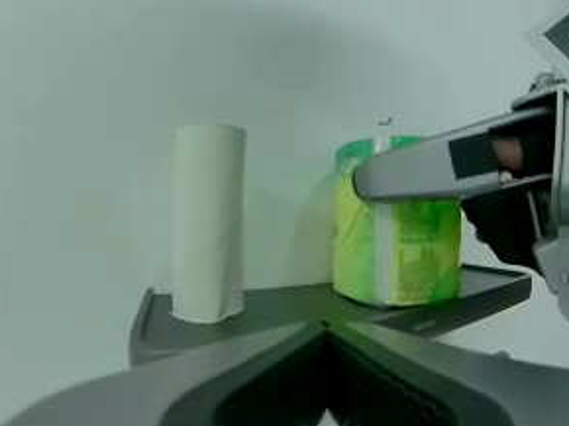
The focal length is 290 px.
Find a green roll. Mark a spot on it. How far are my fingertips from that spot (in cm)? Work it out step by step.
Where the fingertips would meet: pixel (345, 321), depth ≈ 11.0 cm
Green roll: pixel (397, 252), depth ≈ 16.7 cm
Ahead = object depth − fingertip depth = 16.7 − 11.0 = 5.7 cm
Right of the fingertips ≈ 3.4 cm
Down from the fingertips ≈ -1.4 cm
Total distance = √(ahead² + right² + down²) = √(5.7² + 3.4² + (-1.4)²) = 6.8 cm
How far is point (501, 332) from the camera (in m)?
0.333
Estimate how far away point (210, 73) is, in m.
0.207
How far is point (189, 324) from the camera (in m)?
0.129
